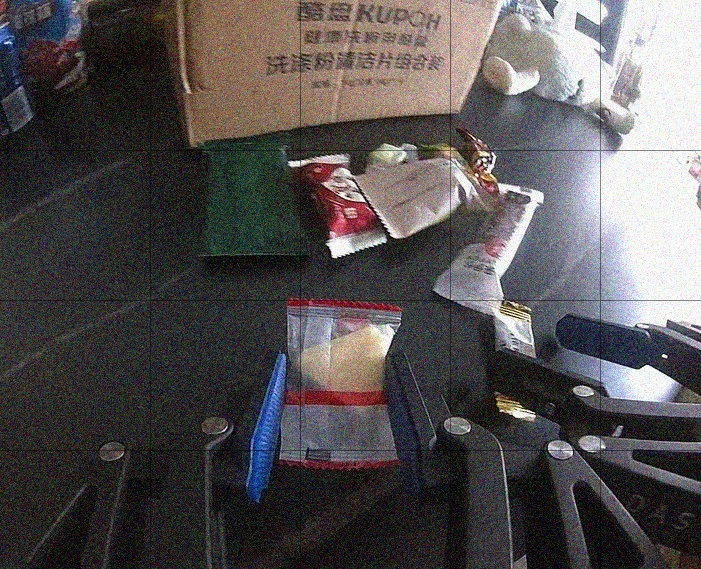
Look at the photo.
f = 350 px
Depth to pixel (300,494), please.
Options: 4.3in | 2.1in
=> 4.3in
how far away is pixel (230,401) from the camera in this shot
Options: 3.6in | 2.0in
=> 3.6in
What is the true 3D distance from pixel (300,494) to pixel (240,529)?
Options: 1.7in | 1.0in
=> 1.0in
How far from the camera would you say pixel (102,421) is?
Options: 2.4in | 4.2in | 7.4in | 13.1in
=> 4.2in
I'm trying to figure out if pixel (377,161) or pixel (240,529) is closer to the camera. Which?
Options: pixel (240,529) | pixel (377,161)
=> pixel (240,529)
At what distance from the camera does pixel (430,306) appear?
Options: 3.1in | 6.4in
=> 6.4in
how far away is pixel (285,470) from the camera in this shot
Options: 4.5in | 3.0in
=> 4.5in
